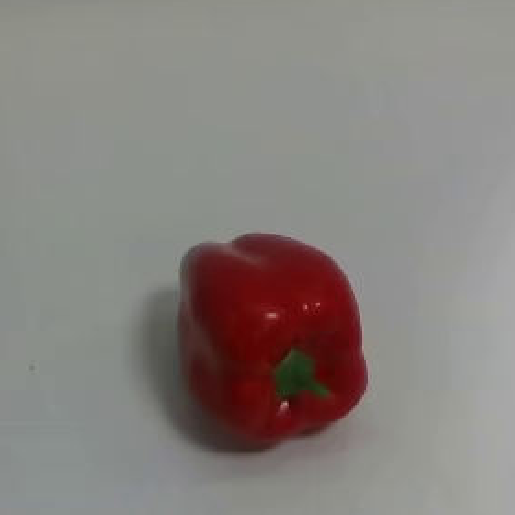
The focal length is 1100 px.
Question: Any idea how wide the pepper is in mm? Answer in a sentence.
Answer: The real width of the pepper is roughly 72 mm.

Question: For this image, determine the depth of the pepper. I need it in mm. Answer in a sentence.
Answer: In camera coordinates, the pepper has a depth of 413 mm.

